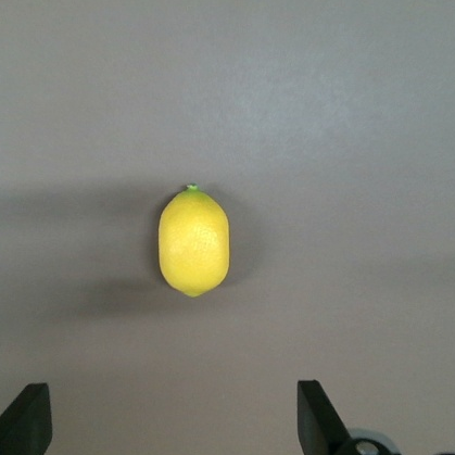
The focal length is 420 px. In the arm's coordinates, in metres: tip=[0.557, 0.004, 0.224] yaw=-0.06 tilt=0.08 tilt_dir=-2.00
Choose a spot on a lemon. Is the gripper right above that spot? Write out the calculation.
Lemon: pixel (194, 243)
Where the gripper would land: (192, 269)
Gap right in the image: about 0.002 m
Gap up in the image: about 0.021 m
Image right, in the arm's axes = (cos(yaw), sin(yaw)) = (cos(-0.06), sin(-0.06)) = (0.998, -0.060)
Image up, in the arm's axes = (-sin(yaw), cos(yaw)) = (0.060, 0.998)
Move = gap right * image right + gap up * image up = 0.002 * (0.998, -0.060) + 0.021 * (0.060, 0.998) = (0.003, 0.021) m
Goal = tip + move = (0.557, 0.004) + (0.003, 0.021) = (0.560, 0.025) m
Length of the move = sqrt(0.003^2 + 0.021^2) = 0.021 m
Lined up (within 0.02 m)? 0.021 >= 0.02, so no
